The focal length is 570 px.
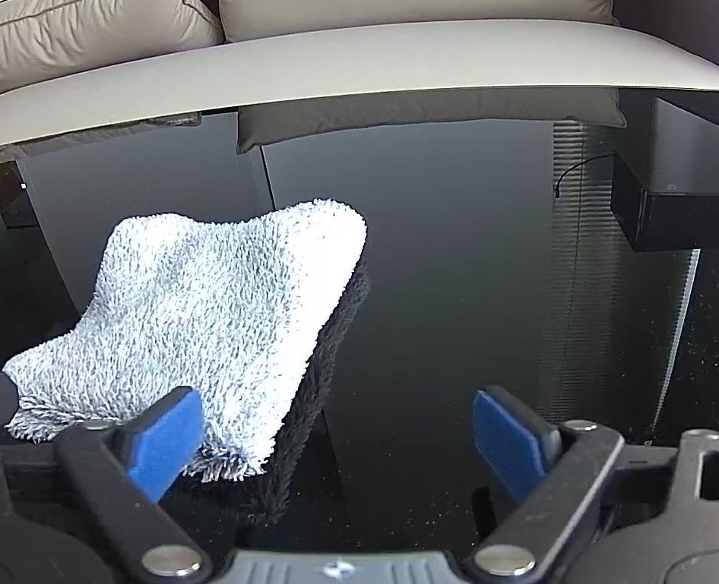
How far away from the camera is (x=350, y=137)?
43.8 centimetres

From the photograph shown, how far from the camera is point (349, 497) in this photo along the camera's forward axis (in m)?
0.17

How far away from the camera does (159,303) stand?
0.23 meters

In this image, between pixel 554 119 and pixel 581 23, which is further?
pixel 581 23

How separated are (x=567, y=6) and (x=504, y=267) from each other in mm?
1049

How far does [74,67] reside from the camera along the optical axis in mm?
1207

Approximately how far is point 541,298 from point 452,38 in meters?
0.77

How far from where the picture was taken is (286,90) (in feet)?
2.34

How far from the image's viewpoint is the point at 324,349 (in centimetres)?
23.5

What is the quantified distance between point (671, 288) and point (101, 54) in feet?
4.41

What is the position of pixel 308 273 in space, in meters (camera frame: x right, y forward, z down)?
(-0.021, 0.238, -0.008)

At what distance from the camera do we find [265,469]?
18.6cm

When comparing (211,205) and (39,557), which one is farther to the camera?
(211,205)

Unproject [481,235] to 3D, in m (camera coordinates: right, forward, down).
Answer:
(0.064, 0.292, -0.030)

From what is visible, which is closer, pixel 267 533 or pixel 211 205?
pixel 267 533

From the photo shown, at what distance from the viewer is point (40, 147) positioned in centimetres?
59.3

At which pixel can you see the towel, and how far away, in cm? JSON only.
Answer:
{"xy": [223, 309], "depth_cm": 22.8}

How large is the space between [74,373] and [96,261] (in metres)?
0.15
